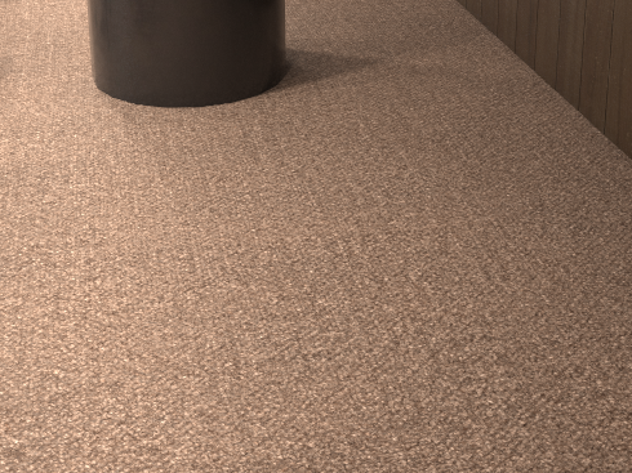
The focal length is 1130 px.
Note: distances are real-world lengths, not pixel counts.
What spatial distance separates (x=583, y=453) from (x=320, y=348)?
2.17 ft

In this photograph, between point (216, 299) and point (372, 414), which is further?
point (216, 299)

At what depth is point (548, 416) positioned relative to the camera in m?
2.68

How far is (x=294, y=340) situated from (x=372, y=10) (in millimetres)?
2735

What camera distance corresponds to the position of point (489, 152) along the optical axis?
390 centimetres

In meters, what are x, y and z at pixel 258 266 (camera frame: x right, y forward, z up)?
(-0.16, 3.23, -0.08)

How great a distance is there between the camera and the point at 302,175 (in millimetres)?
3737

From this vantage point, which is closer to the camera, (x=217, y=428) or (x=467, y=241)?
(x=217, y=428)

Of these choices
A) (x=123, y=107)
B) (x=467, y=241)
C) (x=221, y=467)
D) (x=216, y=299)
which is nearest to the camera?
(x=221, y=467)

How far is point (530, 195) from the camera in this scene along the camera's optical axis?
3.62 m

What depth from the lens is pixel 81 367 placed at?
281 cm

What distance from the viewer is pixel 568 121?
13.5ft

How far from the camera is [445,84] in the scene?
445 cm

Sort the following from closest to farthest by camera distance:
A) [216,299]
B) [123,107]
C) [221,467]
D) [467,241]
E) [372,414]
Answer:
[221,467], [372,414], [216,299], [467,241], [123,107]

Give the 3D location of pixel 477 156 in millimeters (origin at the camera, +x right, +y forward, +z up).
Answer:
(544, 3869, 270)

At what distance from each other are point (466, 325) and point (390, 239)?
0.47 m

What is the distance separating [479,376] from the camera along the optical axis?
2.80m

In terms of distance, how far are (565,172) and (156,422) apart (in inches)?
68.4

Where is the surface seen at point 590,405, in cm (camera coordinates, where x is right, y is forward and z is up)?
(61, 271, -37)

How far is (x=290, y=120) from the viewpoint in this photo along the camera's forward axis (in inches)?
163

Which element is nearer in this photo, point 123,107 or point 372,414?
point 372,414

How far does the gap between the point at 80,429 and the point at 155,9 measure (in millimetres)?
1912

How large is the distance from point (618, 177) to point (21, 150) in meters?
2.01
